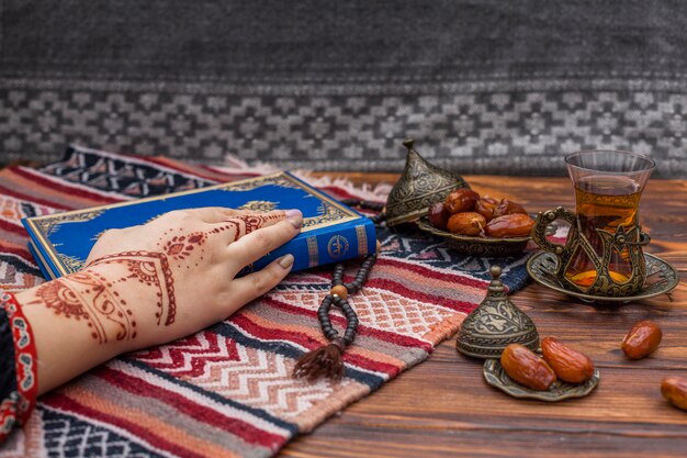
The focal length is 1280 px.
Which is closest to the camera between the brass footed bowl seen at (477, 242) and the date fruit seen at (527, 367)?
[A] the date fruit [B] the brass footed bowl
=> [A] the date fruit
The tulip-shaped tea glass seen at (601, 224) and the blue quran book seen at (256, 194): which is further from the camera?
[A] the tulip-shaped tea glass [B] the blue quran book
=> [B] the blue quran book
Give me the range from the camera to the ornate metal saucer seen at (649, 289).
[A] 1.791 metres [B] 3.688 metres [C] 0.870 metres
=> [C] 0.870 metres
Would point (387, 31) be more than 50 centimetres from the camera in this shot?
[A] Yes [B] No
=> [A] Yes
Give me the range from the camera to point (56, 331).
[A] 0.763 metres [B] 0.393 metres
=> [A] 0.763 metres
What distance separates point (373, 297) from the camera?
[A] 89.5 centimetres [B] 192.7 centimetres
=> [A] 89.5 centimetres
